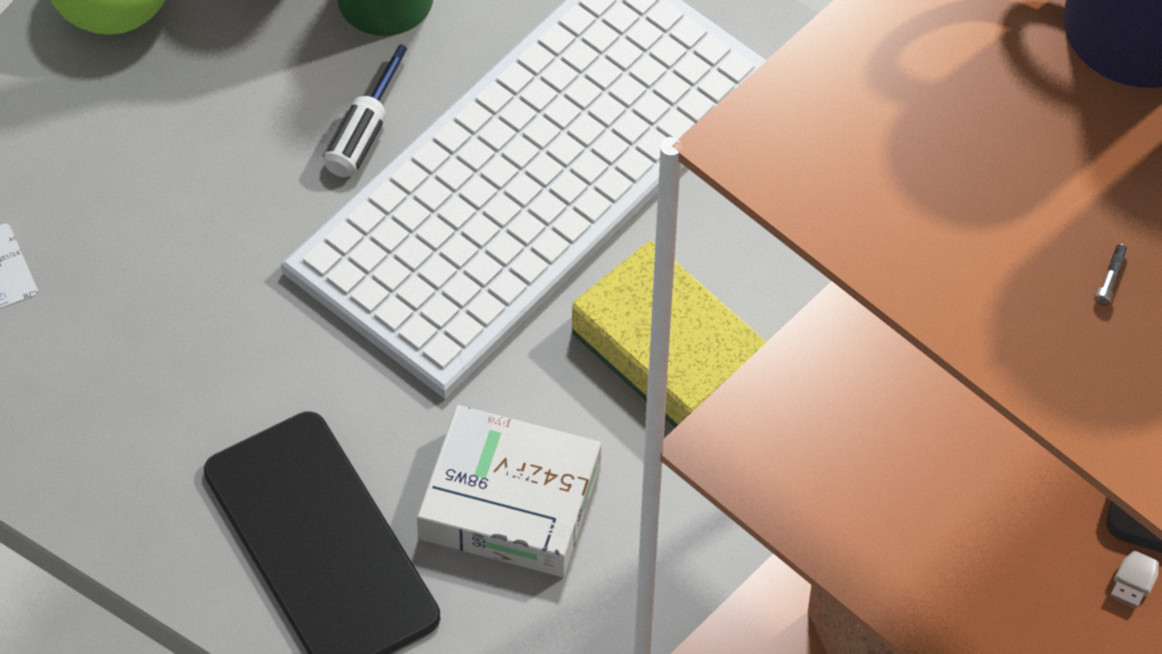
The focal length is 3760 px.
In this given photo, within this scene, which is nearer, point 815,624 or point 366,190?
point 815,624

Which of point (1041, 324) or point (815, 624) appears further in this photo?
point (815, 624)

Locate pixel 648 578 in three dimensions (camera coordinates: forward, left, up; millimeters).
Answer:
(1962, -35, -131)

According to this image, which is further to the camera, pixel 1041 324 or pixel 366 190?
pixel 366 190

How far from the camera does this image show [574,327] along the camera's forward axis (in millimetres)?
2193

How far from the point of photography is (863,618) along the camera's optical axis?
5.915 feet

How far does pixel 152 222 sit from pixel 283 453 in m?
0.18

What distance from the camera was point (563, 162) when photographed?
2244 millimetres

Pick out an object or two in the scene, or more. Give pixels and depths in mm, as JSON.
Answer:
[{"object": "plug", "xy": [1135, 579], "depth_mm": 1806}, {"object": "keyboard", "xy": [518, 182], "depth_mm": 2237}]

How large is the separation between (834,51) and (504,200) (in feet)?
2.00

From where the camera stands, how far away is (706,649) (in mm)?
2093

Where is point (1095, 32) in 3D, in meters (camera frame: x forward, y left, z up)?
(1.618, -0.221, 0.127)

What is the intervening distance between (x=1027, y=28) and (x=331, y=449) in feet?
2.10

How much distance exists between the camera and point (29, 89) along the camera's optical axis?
2.29 m

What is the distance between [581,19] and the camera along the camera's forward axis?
2297 mm

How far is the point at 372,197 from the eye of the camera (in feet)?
7.32

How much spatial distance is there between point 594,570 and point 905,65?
0.56 m

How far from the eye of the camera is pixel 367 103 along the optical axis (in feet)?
7.41
